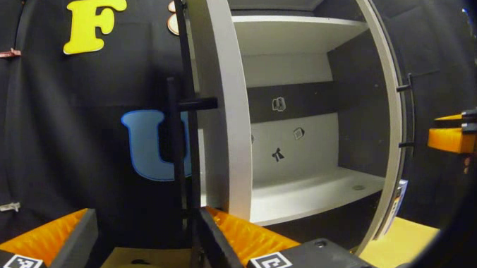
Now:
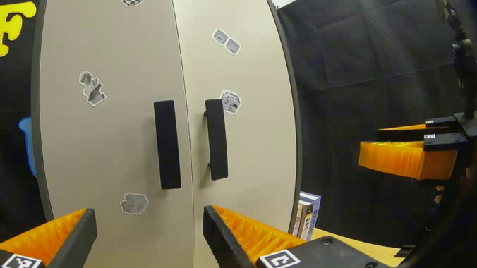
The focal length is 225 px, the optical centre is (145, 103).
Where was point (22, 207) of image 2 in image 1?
[119, 205]
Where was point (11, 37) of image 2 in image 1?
[105, 31]
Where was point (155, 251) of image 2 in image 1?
hidden
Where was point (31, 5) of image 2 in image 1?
out of view
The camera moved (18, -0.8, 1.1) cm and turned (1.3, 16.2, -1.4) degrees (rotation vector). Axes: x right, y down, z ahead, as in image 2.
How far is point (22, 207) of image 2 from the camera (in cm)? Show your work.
Match in image 1: (119, 205)
Lens distortion: too large to triangulate
Depth: about 79.6 cm
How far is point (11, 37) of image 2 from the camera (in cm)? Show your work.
Match in image 1: (105, 31)
Lens distortion: too large to triangulate
Depth: about 86.9 cm
